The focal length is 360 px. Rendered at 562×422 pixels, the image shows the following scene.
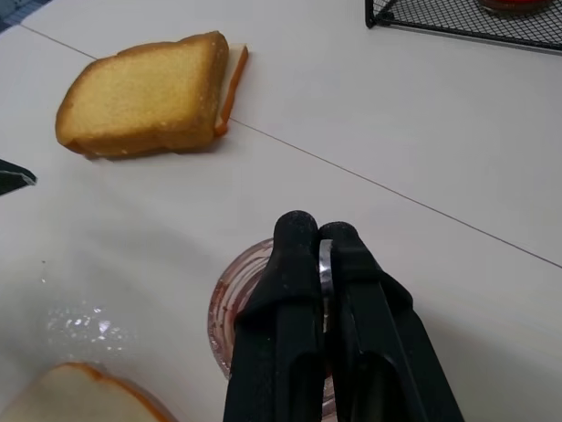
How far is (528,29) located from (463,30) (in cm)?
4.6

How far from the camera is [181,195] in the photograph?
0.841 ft

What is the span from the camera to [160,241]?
0.237 m

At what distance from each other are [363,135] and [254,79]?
11.9cm

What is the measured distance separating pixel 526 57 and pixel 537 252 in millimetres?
164

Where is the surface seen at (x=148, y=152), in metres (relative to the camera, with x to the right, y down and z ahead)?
(-0.106, -0.047, 0.288)

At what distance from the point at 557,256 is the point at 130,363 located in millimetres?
230

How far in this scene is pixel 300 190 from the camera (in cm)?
23.7

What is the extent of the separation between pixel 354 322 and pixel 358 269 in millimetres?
13

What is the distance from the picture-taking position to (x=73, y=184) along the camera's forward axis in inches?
11.35

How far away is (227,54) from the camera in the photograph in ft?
1.031

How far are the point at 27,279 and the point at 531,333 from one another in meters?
0.298

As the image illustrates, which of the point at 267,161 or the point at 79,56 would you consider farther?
the point at 79,56

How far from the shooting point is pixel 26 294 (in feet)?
0.772

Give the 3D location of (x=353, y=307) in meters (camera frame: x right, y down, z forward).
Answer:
(0.013, 0.017, 0.063)

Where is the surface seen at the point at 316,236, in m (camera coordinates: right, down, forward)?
(0.009, 0.006, 0.088)

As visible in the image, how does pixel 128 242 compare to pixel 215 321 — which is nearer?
pixel 215 321

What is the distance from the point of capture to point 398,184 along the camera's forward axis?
8.87 inches

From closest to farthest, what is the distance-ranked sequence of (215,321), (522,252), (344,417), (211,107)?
(344,417), (215,321), (522,252), (211,107)

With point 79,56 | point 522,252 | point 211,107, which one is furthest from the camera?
point 79,56

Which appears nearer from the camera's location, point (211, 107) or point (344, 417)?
point (344, 417)

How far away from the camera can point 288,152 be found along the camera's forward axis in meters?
0.258

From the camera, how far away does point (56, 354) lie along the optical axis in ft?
0.678
